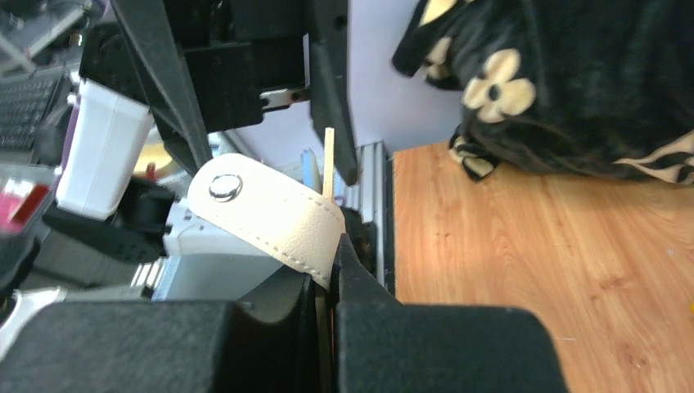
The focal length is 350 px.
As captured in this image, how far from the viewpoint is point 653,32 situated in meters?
0.341

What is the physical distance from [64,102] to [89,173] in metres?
0.236

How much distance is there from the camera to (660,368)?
1.231 ft

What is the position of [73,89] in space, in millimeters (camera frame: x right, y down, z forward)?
(-395, -153, 509)

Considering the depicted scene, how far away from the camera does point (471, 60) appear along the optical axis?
46.2 cm

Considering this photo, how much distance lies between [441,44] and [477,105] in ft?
0.320

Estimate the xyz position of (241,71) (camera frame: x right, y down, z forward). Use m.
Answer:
(-0.056, -0.068, 0.195)

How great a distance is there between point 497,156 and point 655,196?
220mm

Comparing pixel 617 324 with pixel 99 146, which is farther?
pixel 617 324

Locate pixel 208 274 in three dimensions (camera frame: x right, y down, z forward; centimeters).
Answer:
(-27.7, 16.4, 71.8)

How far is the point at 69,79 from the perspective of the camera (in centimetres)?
52.0

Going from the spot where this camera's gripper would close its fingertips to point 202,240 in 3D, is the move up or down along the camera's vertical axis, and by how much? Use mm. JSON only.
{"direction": "down", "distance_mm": 37}

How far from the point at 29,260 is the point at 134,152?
1711mm

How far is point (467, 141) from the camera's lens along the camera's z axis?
0.584 m

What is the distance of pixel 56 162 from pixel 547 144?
0.645 metres

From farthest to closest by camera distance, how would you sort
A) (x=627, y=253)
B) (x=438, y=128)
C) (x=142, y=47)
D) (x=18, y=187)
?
1. (x=18, y=187)
2. (x=438, y=128)
3. (x=627, y=253)
4. (x=142, y=47)

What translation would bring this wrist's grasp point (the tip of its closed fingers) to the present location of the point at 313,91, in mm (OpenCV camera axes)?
(-11, -79, 53)

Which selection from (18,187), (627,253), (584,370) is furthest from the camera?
(18,187)

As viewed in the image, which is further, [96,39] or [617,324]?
[617,324]

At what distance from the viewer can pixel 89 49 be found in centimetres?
24.8

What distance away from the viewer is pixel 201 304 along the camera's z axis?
0.111ft

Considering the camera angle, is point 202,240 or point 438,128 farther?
point 438,128

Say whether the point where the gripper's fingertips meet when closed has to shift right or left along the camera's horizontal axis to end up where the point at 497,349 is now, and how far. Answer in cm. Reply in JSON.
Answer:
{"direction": "right", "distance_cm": 2.0}

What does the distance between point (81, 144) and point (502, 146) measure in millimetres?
517

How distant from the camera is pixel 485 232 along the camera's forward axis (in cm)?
54.7

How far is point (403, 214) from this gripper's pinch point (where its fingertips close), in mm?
492

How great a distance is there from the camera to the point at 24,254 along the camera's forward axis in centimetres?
151.9
